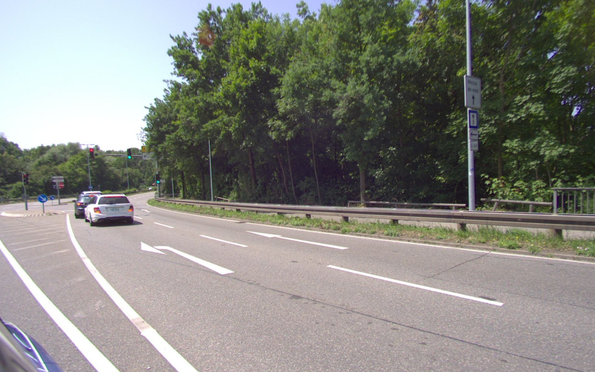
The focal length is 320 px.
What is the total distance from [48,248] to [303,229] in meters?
7.83

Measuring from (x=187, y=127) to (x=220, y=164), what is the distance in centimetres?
603

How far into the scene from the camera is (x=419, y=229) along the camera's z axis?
9.37 metres

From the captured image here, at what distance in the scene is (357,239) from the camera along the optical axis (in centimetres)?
962

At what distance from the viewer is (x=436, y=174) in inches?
607

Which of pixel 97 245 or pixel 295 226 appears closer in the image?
pixel 97 245

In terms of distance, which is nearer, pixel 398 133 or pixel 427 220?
pixel 427 220

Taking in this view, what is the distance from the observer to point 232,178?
27.8 metres

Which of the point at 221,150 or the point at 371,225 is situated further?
the point at 221,150

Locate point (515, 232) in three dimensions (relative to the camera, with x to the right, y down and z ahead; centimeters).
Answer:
(516, 108, 779)

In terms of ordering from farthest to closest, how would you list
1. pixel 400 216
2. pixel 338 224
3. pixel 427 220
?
pixel 338 224, pixel 400 216, pixel 427 220

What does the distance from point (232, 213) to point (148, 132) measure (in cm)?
1823

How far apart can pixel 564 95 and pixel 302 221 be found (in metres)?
10.5

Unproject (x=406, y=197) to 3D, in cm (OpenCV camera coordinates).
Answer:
(526, 52, 1575)

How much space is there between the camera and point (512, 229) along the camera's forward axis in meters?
7.81

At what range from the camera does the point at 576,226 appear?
22.4 feet

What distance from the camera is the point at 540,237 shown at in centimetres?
738

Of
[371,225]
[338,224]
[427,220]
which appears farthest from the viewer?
[338,224]

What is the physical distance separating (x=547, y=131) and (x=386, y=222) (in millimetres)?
5854

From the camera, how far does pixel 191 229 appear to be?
13023 mm

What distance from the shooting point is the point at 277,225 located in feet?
43.7

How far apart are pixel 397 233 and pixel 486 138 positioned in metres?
5.46

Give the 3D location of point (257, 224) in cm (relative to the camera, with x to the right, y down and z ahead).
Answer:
(-180, 168, 1457)
